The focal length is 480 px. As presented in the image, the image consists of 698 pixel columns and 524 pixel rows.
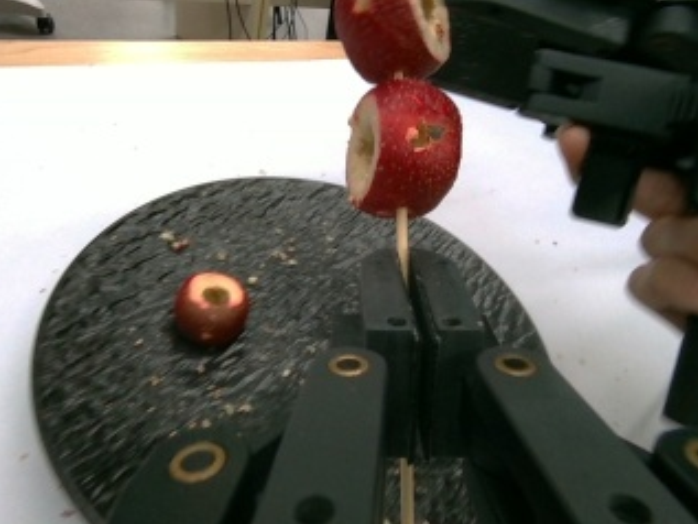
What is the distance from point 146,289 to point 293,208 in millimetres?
93

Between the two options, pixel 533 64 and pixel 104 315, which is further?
pixel 104 315

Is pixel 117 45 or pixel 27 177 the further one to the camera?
pixel 117 45

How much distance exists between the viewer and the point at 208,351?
0.629 feet

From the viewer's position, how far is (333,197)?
27.6 cm

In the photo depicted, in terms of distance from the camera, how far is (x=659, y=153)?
6.35 inches

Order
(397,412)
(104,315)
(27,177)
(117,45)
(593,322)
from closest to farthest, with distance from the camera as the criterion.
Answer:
(397,412) < (104,315) < (27,177) < (593,322) < (117,45)

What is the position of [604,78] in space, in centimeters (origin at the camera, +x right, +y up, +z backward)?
(8.3, 6.0, -15.4)

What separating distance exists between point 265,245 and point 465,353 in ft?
0.591

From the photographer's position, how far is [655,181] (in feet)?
0.521

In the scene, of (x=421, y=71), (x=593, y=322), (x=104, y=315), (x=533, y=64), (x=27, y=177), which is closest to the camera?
(x=421, y=71)

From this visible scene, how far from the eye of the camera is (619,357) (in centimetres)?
26.4

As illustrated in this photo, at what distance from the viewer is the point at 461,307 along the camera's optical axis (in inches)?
3.21

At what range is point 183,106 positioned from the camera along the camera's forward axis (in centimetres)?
34.9

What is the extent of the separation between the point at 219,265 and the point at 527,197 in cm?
26.1

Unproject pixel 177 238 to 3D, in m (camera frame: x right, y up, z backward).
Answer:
(-0.080, 0.011, -0.224)

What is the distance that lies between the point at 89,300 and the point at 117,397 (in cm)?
4.3

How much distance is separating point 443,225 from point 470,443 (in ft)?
0.836

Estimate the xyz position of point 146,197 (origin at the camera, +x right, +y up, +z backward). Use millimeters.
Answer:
(-112, 36, -266)

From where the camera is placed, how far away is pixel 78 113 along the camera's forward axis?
0.309m

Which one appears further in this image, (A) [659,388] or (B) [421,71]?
(A) [659,388]

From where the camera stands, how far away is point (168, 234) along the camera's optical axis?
22.3 cm

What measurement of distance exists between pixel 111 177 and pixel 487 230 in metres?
0.239
